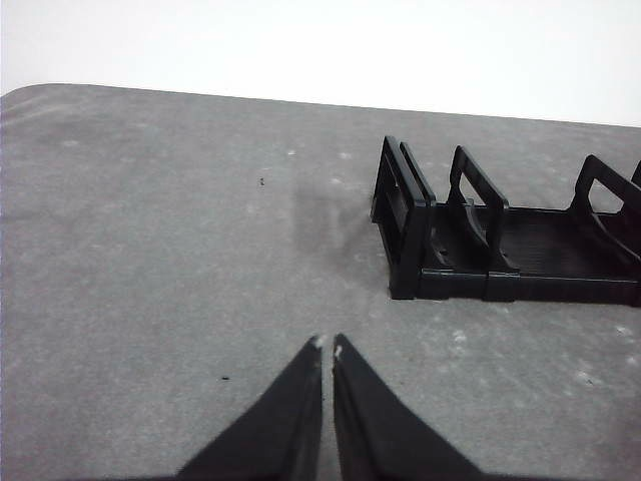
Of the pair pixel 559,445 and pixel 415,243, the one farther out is pixel 415,243.
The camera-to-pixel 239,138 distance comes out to 556 mm.
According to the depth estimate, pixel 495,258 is 335 mm from the camera.
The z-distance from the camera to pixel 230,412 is 237 mm.
